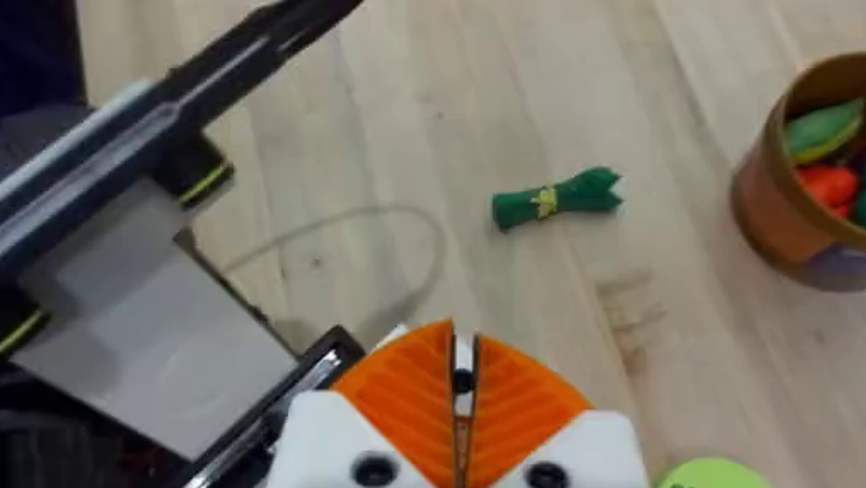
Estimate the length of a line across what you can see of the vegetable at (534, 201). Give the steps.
True span: about 9.4 cm
Edges: (491, 209), (612, 187)
Span in the image = sqrt((612 - 491)^2 + (209 - 187)^2) = 123 px
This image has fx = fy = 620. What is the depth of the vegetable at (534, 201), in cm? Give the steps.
Depth = focal length * true span / span in the image = 620 * 9.4 / 123 = 47.4 cm
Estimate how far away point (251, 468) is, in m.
0.26
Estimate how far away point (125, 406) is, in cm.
20.8
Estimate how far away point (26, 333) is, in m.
0.16
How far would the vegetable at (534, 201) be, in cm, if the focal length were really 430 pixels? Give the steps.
Depth = focal length * true span / span in the image = 430 * 9.4 / 123 = 32.9 cm
